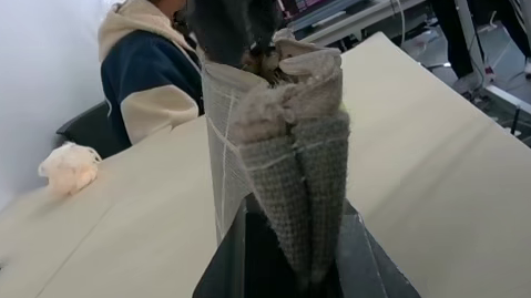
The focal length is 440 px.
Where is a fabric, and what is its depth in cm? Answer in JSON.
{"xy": [151, 79], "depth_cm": 85.6}
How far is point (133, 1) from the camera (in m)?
0.934
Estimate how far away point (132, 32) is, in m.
0.913
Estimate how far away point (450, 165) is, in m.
0.274
